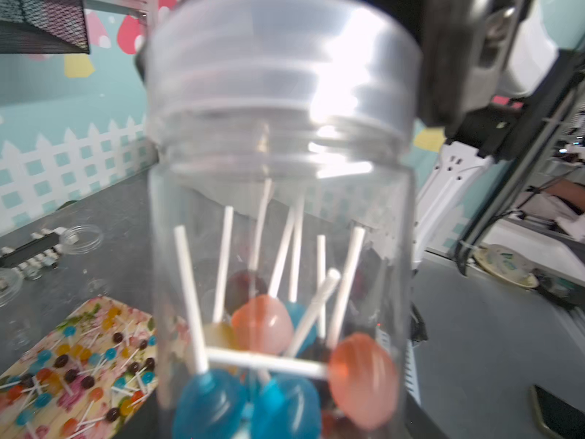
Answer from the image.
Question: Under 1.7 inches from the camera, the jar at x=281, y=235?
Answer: nope

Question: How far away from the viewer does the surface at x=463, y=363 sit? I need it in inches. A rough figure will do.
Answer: 14 inches

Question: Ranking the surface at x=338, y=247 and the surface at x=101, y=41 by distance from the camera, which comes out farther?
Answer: the surface at x=101, y=41

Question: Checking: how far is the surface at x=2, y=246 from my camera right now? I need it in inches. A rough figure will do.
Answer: 17 inches

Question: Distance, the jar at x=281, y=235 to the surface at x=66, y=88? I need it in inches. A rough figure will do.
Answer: 25 inches

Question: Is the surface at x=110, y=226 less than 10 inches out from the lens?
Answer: nope

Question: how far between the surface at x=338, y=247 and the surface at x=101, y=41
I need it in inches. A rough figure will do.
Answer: 27 inches

